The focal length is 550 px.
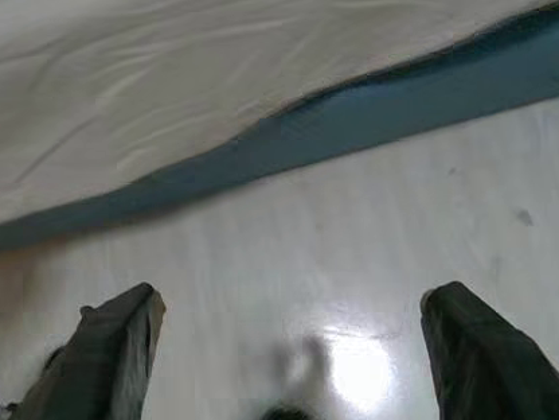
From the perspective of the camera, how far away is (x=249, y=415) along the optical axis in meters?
0.61

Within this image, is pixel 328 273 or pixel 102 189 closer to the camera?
pixel 102 189

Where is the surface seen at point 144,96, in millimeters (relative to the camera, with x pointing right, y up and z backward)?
(-96, 80, -386)

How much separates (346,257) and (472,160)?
0.626 ft

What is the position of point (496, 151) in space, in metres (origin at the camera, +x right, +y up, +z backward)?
(0.257, 0.068, -0.674)

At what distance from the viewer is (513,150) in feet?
2.21

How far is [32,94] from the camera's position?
0.35 meters

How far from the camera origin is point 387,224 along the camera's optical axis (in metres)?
0.66

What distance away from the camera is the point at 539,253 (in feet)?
2.10

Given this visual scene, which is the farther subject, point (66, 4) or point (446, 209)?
point (446, 209)

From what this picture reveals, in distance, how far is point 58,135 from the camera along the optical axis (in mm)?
396

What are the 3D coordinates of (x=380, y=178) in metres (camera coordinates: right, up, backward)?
(0.121, 0.037, -0.671)

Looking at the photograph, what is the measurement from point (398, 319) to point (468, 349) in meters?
0.56

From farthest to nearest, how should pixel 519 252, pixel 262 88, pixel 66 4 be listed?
pixel 519 252
pixel 262 88
pixel 66 4

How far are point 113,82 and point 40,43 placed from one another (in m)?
0.06

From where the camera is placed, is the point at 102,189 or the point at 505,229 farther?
the point at 505,229

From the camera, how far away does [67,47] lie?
0.32 meters

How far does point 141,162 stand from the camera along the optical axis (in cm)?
46.6

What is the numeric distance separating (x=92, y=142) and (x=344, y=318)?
35.5cm

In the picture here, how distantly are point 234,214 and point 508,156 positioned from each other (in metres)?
0.33

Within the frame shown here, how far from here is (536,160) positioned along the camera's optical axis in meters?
0.67

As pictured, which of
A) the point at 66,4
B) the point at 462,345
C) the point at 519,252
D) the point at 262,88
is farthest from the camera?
the point at 519,252

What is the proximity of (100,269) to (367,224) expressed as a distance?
333 millimetres
